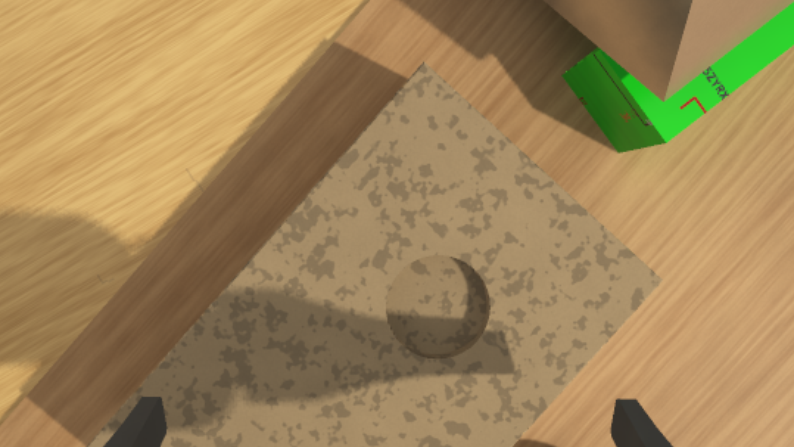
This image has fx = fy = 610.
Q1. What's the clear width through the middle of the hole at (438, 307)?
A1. 1.1 inches

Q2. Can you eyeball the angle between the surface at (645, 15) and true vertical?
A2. 0 deg

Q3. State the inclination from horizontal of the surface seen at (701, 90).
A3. 0 deg

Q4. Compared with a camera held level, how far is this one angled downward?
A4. 87 deg

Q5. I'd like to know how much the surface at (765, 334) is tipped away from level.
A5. 0 deg

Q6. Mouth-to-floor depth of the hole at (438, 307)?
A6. 0.2 inches

